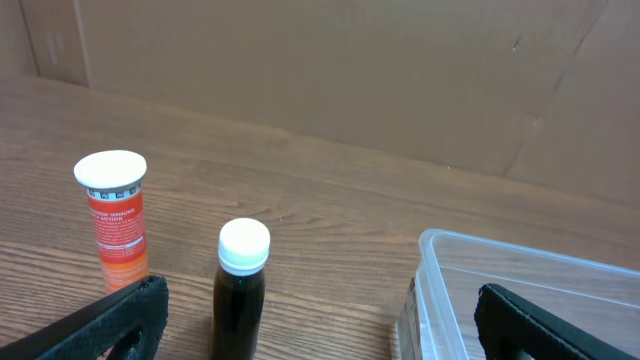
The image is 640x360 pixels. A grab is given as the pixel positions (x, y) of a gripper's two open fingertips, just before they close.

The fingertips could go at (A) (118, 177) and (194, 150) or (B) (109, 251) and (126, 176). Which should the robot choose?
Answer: B

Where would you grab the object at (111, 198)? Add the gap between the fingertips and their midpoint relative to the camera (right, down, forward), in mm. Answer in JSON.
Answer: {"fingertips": [[58, 217], [167, 201]], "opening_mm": 56, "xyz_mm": [-121, 16, 192]}

